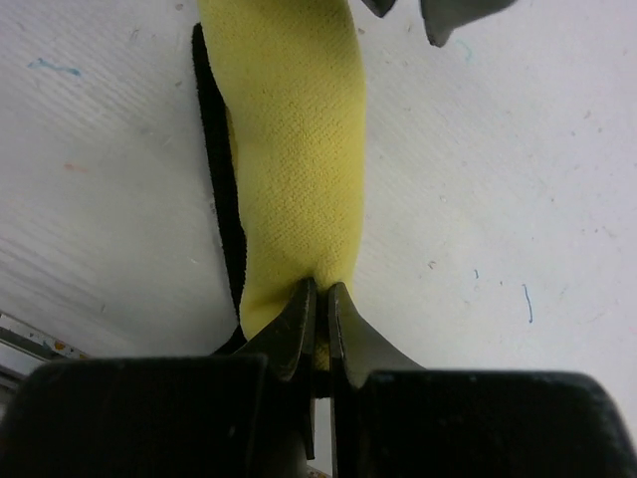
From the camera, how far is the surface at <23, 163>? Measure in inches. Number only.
5
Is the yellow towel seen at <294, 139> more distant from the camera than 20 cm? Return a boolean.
false
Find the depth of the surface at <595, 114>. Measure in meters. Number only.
0.26
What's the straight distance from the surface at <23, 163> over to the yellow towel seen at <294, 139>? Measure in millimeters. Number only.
98
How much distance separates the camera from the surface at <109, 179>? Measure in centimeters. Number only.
15
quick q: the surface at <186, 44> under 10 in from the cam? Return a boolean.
true
